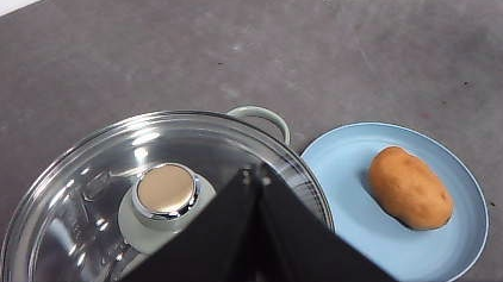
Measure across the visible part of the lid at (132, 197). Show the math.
Real size: about 23.0 cm
Opposite edges: (9, 229), (296, 155)
Size in the image = sqrt((296 - 9)^2 + (229 - 155)^2) = 296 px
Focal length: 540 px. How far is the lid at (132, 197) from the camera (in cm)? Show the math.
Distance from the camera = focal length * real size / size in the image = 540 * 23.0 / 296 = 42.0 cm
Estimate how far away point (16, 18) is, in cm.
80.4
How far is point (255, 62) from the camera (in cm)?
74.6
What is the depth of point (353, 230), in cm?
55.6
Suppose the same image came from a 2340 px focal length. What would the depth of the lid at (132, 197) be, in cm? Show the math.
Distance from the camera = focal length * real size / size in the image = 2340 * 23.0 / 296 = 181.8 cm
